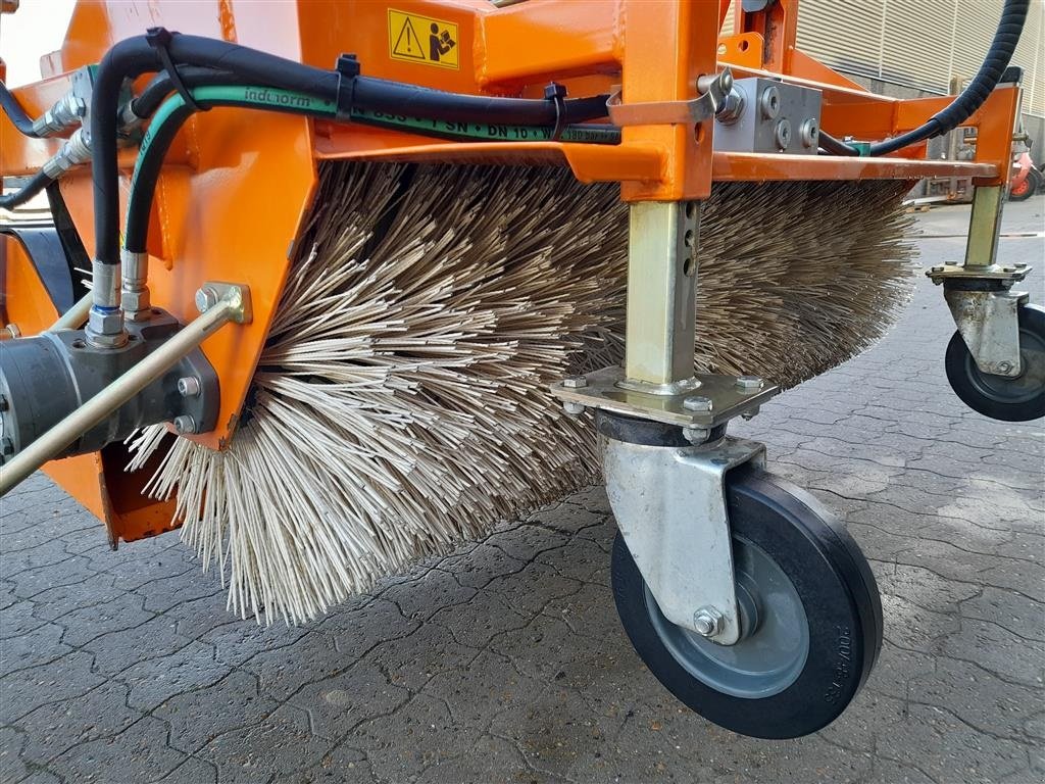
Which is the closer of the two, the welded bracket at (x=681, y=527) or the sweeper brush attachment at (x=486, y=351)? The welded bracket
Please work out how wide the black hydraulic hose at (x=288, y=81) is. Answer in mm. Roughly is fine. Around 22 mm
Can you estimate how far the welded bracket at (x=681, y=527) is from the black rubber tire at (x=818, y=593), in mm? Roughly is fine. Around 110 mm
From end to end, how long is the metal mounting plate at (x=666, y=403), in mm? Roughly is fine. Around 168 mm
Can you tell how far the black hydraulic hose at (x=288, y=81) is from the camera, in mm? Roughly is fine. Around 792 mm
